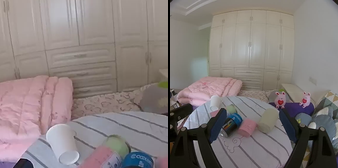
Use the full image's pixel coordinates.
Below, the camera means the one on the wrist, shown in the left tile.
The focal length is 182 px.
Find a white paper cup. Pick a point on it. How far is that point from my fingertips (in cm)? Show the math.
Where the fingertips would meet: at (107, 155), depth ~ 13.1 cm
White paper cup: at (63, 145), depth ~ 40.4 cm
Ahead = object depth - fingertip depth = 40.4 - 13.1 = 27.3 cm
Right of the fingertips ~ -10.2 cm
Down from the fingertips ~ 5.1 cm
Distance = sqrt(ahead**2 + right**2 + down**2) = sqrt(27.3**2 + (-10.2)**2 + 5.1**2) = 29.6 cm
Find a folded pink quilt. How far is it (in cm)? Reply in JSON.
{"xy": [3, 122], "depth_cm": 89.3}
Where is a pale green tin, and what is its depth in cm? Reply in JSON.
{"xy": [116, 145], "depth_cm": 38.4}
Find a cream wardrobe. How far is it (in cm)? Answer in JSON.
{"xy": [76, 2], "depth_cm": 169.8}
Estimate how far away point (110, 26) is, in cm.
187.5
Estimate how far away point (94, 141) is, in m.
0.49
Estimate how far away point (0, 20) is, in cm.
162.9
